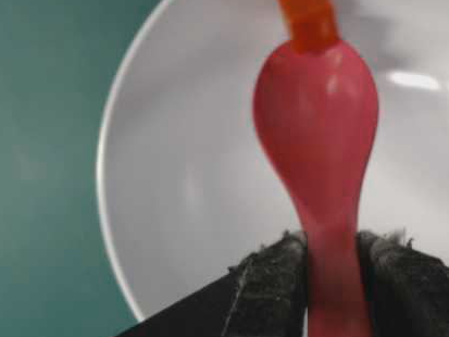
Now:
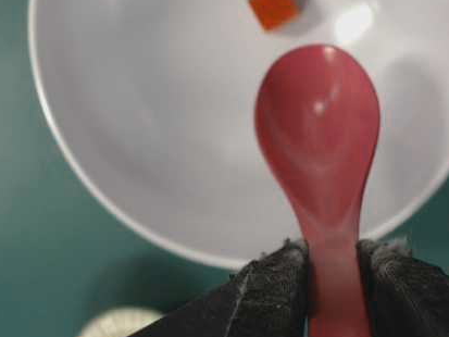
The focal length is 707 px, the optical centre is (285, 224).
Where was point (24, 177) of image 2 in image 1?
[72, 301]
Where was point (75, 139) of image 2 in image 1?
[148, 298]
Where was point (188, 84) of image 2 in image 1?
[265, 226]
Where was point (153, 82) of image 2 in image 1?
[228, 223]
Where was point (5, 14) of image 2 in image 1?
[66, 127]
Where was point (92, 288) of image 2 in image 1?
out of view
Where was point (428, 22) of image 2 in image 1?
out of view
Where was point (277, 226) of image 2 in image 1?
out of view
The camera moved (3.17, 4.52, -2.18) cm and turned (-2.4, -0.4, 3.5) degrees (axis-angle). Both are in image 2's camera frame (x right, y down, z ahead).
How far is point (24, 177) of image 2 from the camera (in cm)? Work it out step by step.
Match in image 1: (72, 301)
Lens distortion: small
Corrected for the turn = (72, 301) rotated by (2.4, 0.4, -3.5) degrees = (82, 284)
Parallax in y = 284 - 177 = 107 px
Pixels from centre = 284 - 224 = 60 px
Depth = (focal length · move down - pixels from centre · move ahead) / parallax = (707 · 4.52 - 60 · (-2.18)) / 107 = (3195.64 - (-130.8)) / 107 = 3326.44 / 107 = 31.1 cm
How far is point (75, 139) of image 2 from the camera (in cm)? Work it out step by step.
Match in image 1: (148, 298)
Lens distortion: small
Corrected for the turn = (148, 298) rotated by (2.4, 0.4, -3.5) degrees = (157, 276)
Parallax in y = 276 - 139 = 137 px
Pixels from centre = 276 - 224 = 52 px
Depth = (focal length · move down - pixels from centre · move ahead) / parallax = (707 · 4.52 - 52 · (-2.18)) / 137 = (3195.64 - (-113.36)) / 137 = 3309 / 137 = 24.2 cm
